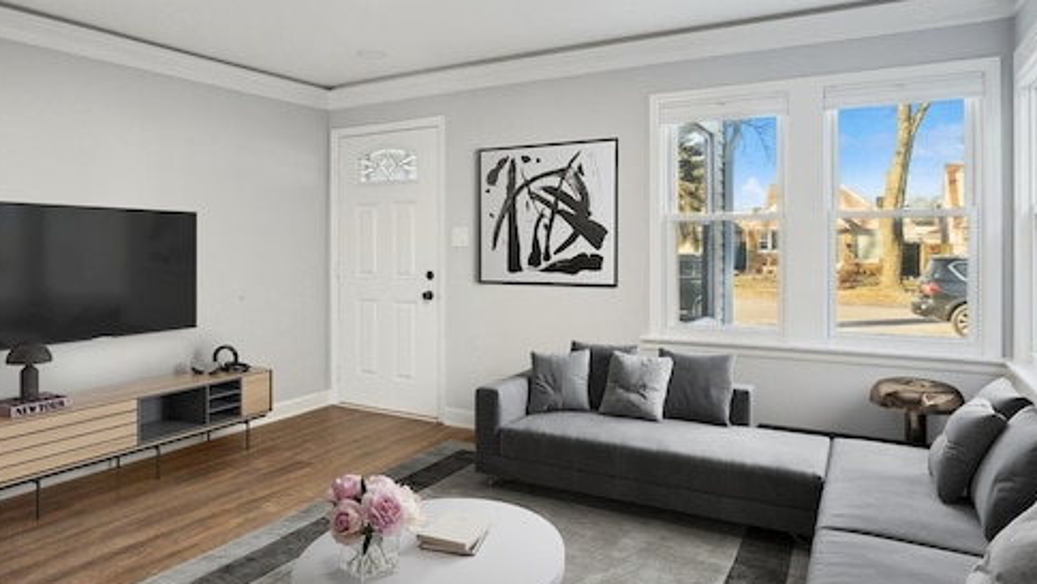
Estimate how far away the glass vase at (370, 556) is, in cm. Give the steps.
Edge pixels: (341, 559), (399, 559)
True span ≈ 18.0 cm
Span in the image = 399 − 341 = 58 px
Focal length ≈ 720 px
Distance from the camera = focal length × true span ÷ span in the image = 720 × 18.0 ÷ 58 = 223.4 cm
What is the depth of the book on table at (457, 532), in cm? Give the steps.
Edge pixels: (417, 528), (486, 538)
True span ≈ 23.2 cm
Span in the image = √((486 − 417)² + (538 − 528)²) = 70 px
Distance from the camera = focal length × true span ÷ span in the image = 720 × 23.2 ÷ 70 = 238.6 cm
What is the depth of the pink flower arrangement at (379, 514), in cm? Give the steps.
Edge pixels: (328, 513), (420, 513)
True span ≈ 27.7 cm
Span in the image = 420 − 328 = 92 px
Distance from the camera = focal length × true span ÷ span in the image = 720 × 27.7 ÷ 92 = 216.8 cm
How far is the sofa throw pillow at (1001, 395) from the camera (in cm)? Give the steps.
Edge pixels: (985, 384), (1016, 414)
True span ≈ 16.5 cm
Span in the image = √((1016 − 985)² + (414 − 384)²) = 43 px
Distance from the camera = focal length × true span ÷ span in the image = 720 × 16.5 ÷ 43 = 276.3 cm
